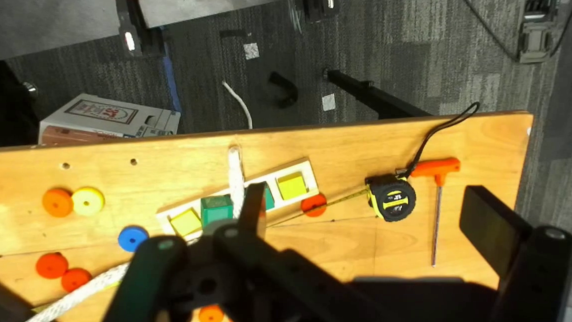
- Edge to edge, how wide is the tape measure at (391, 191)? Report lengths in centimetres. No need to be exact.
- I'd put it at 7 centimetres.
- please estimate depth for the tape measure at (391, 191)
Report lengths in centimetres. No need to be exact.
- It's roughly 50 centimetres from the lens.
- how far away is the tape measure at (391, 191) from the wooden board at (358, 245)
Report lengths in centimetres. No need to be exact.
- My estimate is 12 centimetres.
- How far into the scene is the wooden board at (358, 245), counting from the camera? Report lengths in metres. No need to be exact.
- Maybe 0.57 metres.
